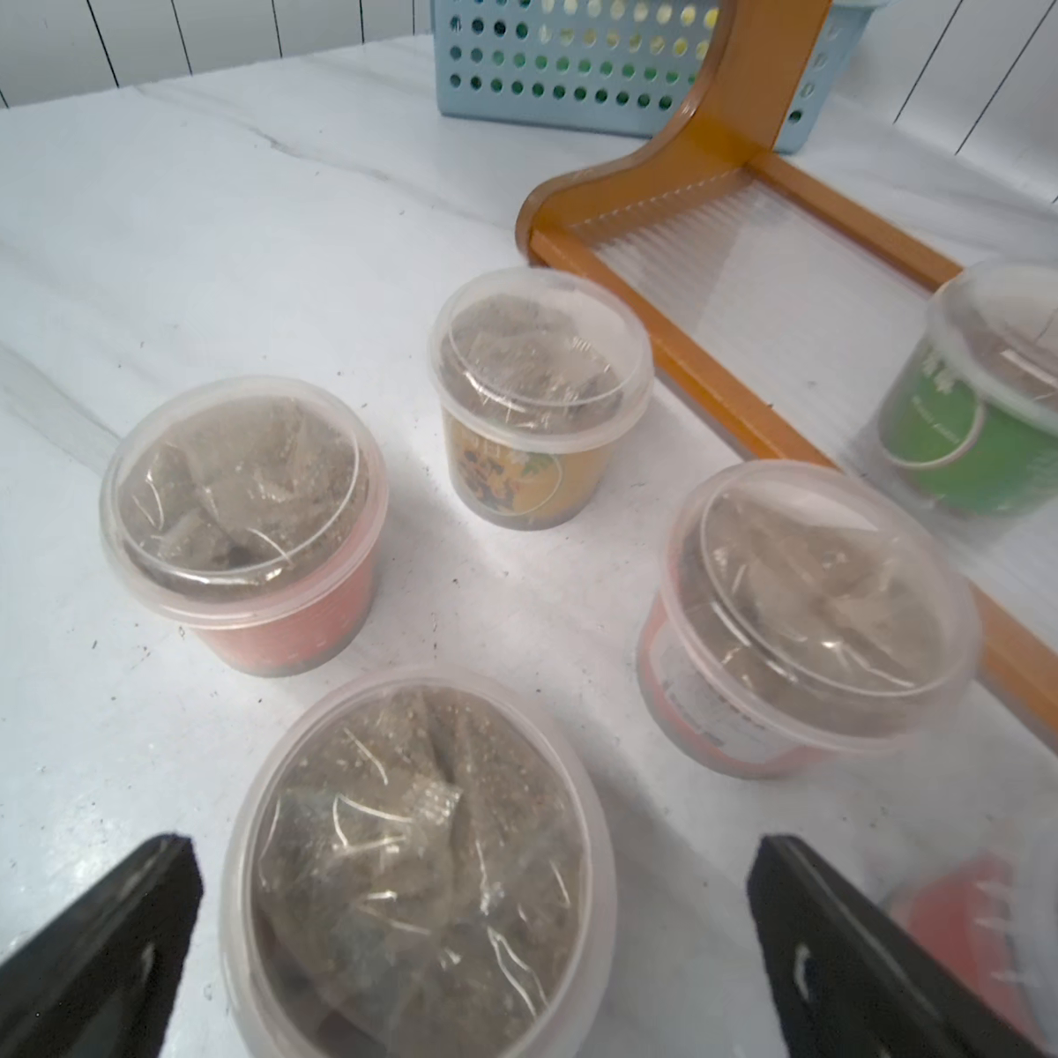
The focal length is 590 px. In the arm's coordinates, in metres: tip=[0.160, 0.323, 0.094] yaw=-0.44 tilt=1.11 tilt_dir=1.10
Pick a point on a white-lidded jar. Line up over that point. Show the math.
White-lidded jar: at (811, 629)
Spot straight below the gripper: (472, 894)
Error right in the picture ≈ 0.087 m
Error up in the picture ≈ 0.057 m
Picture right, in the arm's axes = (cos(yaw), sin(yaw)) = (cos(-0.44), sin(-0.44)) = (0.905, -0.426)
Picture up, in the arm's axes = (-sin(yaw), cos(yaw)) = (0.426, 0.905)
Move = error right × picture right + error up × picture up = 0.087 × (0.905, -0.426) + 0.057 × (0.426, 0.905) = (0.103, 0.015) m
Goal = tip + move = (0.160, 0.323) + (0.103, 0.015) = (0.263, 0.338) m
Distance to move = √(0.103² + 0.015²) = 0.104 m
Lined up already (within 0.02 m)? 0.104 ≥ 0.02, so no
